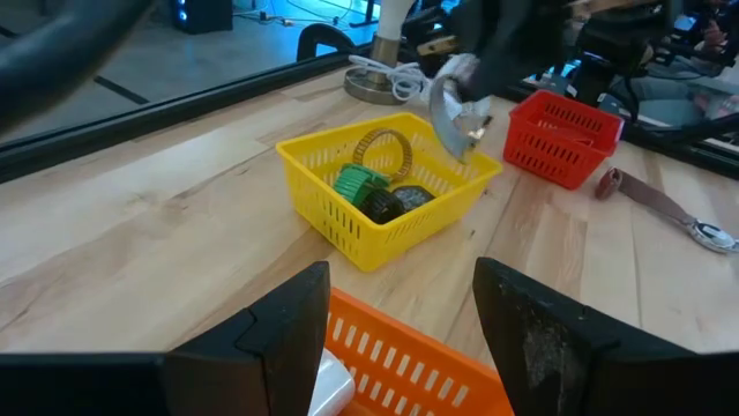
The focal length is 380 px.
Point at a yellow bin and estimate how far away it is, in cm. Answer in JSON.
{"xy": [345, 220], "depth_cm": 24.5}
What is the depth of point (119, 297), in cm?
21.6
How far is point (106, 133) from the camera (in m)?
0.33
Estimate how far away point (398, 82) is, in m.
0.51
